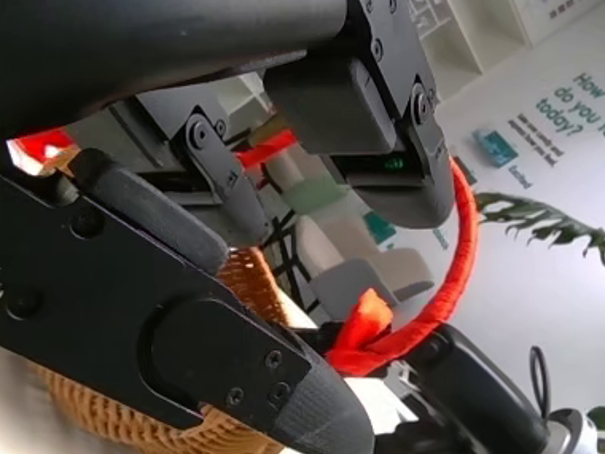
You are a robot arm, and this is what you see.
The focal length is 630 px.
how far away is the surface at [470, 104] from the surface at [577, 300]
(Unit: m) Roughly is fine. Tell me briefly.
Just about 1.7m.
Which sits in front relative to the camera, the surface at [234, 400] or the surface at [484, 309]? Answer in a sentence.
The surface at [234, 400] is in front.
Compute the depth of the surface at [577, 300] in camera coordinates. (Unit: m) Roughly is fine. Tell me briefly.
Depth: 2.8m.
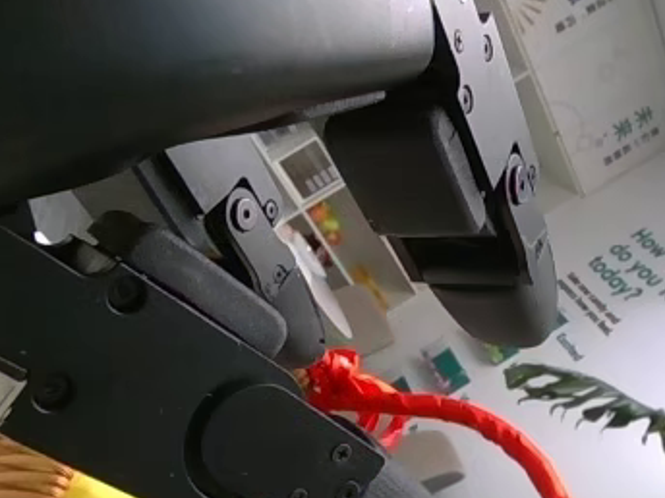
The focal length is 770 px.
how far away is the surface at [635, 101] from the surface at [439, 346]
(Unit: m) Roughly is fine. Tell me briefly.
Just about 1.7m.
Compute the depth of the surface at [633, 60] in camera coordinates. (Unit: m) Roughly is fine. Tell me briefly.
Depth: 3.9m.
